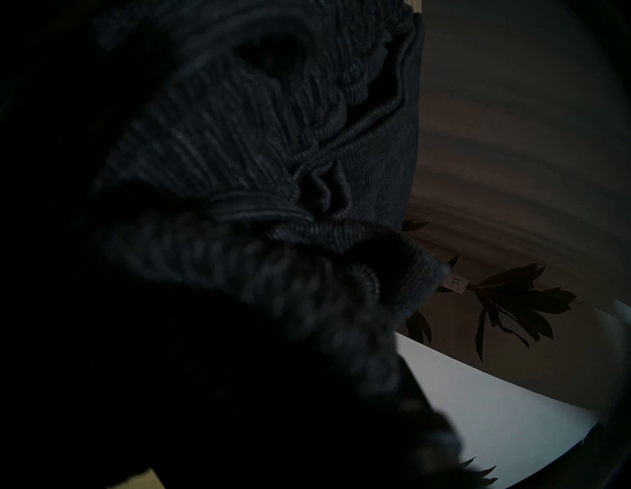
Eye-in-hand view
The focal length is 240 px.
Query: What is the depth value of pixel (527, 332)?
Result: about 38.4 inches
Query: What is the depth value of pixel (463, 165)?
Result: about 32.6 inches
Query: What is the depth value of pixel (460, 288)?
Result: about 41.2 inches
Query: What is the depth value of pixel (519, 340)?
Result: about 40.0 inches
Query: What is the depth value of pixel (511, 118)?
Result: about 23.4 inches
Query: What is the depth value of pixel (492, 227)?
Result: about 39.4 inches
